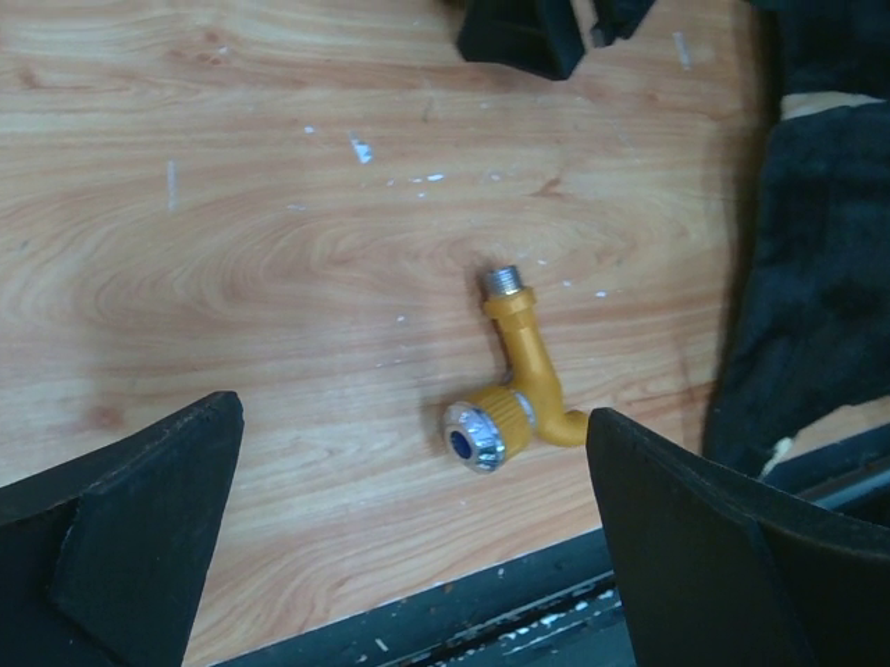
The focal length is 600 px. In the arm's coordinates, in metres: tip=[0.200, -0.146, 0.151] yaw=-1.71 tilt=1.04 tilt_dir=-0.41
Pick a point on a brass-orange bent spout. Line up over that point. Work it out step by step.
Brass-orange bent spout: pixel (509, 410)
Going straight down, the gripper lands at: (285, 407)
Gap right in the picture ≈ 0.101 m
Gap up in the picture ≈ 0.001 m
Picture right, in the arm's axes = (cos(yaw), sin(yaw)) = (cos(-1.71), sin(-1.71)) = (-0.139, -0.990)
Picture up, in the arm's axes = (-sin(yaw), cos(yaw)) = (0.990, -0.139)
Move = gap right × picture right + gap up × picture up = 0.101 × (-0.139, -0.990) + 0.001 × (0.990, -0.139) = (-0.013, -0.100) m
Target = tip + move = (0.200, -0.146) + (-0.013, -0.100) = (0.187, -0.246) m
Distance to move = √((-0.013)² + (-0.100)²) = 0.101 m
Lined up before the move (within 0.02 m)? 0.101 ≥ 0.02, so no
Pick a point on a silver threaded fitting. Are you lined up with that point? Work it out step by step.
Silver threaded fitting: pixel (505, 284)
Going straight down, the gripper lands at: (285, 407)
Gap right in the picture ≈ 0.105 m
Gap up in the picture ≈ 0.065 m
Picture right, in the arm's axes = (cos(yaw), sin(yaw)) = (cos(-1.71), sin(-1.71)) = (-0.139, -0.990)
Picture up, in the arm's axes = (-sin(yaw), cos(yaw)) = (0.990, -0.139)
Move = gap right × picture right + gap up × picture up = 0.105 × (-0.139, -0.990) + 0.065 × (0.990, -0.139) = (0.050, -0.113) m
Target = tip + move = (0.200, -0.146) + (0.050, -0.113) = (0.250, -0.259) m
Distance to move = √(0.050² + (-0.113)²) = 0.124 m
Lined up (within 0.02 m)? 0.124 ≥ 0.02, so no
